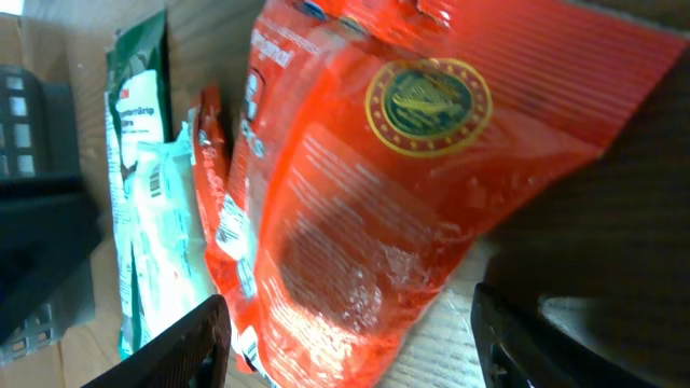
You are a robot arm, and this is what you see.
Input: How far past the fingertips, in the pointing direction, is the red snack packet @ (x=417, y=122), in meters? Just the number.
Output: 0.006
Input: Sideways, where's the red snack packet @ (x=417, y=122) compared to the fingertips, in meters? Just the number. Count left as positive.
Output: -0.017
